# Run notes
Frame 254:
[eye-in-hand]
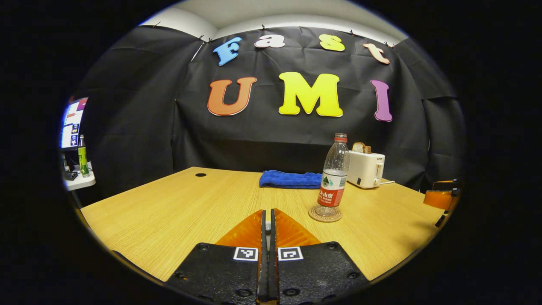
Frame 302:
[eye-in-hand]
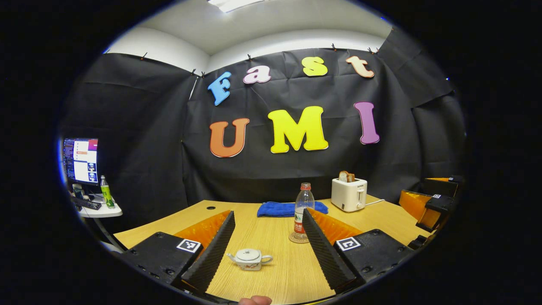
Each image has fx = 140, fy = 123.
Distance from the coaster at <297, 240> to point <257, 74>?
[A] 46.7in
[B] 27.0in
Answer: A
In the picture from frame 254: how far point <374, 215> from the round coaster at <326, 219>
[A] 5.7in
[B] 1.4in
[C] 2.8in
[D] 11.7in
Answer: A
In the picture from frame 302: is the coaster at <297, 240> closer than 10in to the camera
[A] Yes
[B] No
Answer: B
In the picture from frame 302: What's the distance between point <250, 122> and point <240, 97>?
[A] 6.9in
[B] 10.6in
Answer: B
